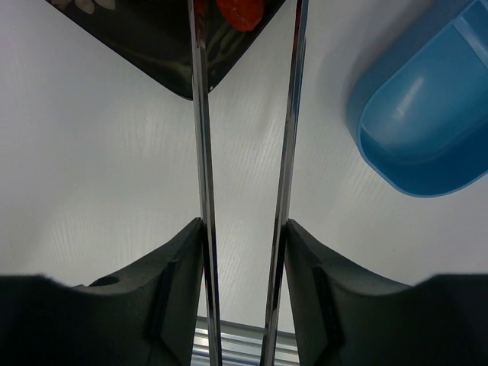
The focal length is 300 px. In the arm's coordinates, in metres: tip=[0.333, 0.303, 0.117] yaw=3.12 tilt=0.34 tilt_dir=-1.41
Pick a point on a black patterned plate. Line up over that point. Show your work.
Black patterned plate: pixel (146, 30)
Going straight down, the gripper lands at: (253, 142)
Error right in the image ≈ -0.066 m
Error up in the image ≈ 0.083 m
Image right, in the arm's axes = (cos(yaw), sin(yaw)) = (cos(3.12), sin(3.12)) = (-1.000, 0.022)
Image up, in the arm's axes = (-sin(yaw), cos(yaw)) = (-0.022, -1.000)
Move = error right · image right + error up · image up = -0.066 · (-1.000, 0.022) + 0.083 · (-0.022, -1.000) = (0.064, -0.084) m
New position = tip + move = (0.333, 0.303) + (0.064, -0.084) = (0.397, 0.219) m
Distance to move = √(0.064² + (-0.084)²) = 0.106 m
Lined up before the move (within 0.02 m)? 0.106 ≥ 0.02, so no
